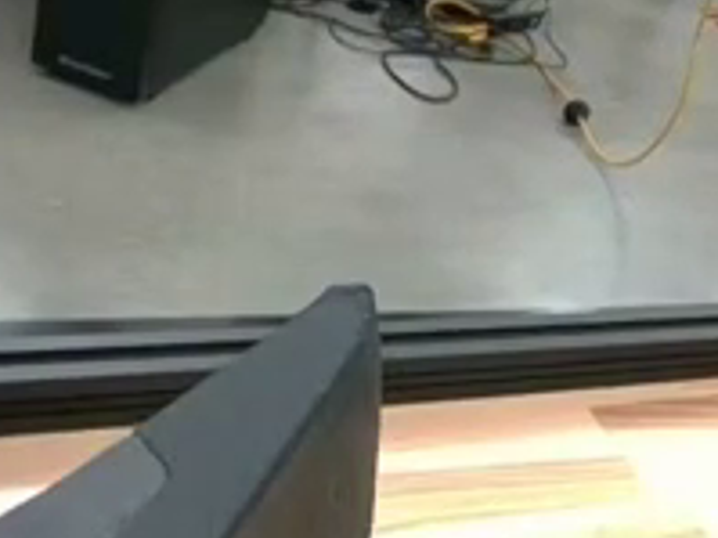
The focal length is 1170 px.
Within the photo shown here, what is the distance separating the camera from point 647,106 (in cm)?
293.4

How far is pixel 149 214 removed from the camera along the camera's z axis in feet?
6.67

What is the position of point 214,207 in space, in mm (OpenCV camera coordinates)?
(-249, -113, 2098)

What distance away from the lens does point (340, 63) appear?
275.9 centimetres

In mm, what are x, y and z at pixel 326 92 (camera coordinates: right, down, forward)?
(-69, -397, 2604)

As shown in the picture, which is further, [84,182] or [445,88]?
[445,88]

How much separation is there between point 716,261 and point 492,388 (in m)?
2.04

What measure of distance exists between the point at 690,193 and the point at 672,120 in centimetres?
37.8

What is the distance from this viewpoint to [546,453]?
38.6 cm

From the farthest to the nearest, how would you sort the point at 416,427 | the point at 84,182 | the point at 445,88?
the point at 445,88 > the point at 84,182 > the point at 416,427

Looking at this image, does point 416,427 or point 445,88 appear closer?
point 416,427

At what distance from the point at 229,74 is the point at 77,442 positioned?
2.28 meters

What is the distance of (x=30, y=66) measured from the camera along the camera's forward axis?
2.39 meters

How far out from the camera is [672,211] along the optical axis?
2.48m

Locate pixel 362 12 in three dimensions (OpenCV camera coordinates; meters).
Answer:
(0.012, -0.681, 3.061)

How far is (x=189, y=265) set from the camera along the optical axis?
1935mm

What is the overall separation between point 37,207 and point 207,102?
550mm

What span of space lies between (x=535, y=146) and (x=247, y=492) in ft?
8.49

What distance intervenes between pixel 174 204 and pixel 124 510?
2.04 metres

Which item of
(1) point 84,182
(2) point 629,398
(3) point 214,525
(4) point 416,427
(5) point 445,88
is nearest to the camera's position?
(3) point 214,525

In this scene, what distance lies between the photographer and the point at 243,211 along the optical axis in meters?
2.11

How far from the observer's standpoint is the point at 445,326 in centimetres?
40.7
